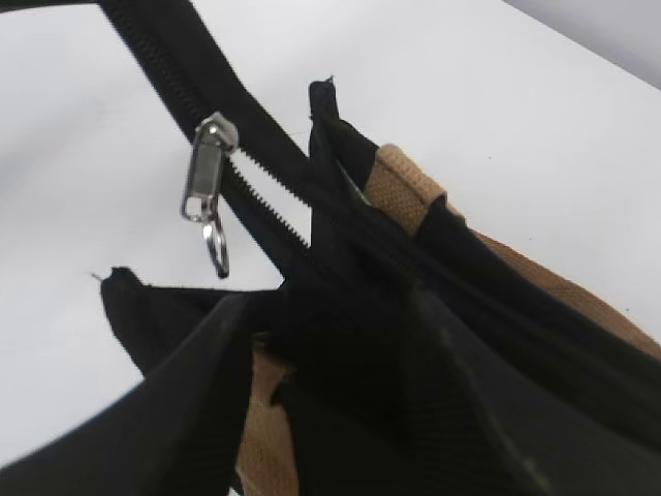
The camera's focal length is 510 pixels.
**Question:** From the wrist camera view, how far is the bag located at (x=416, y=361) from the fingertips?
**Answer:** Roughly 2.5 cm.

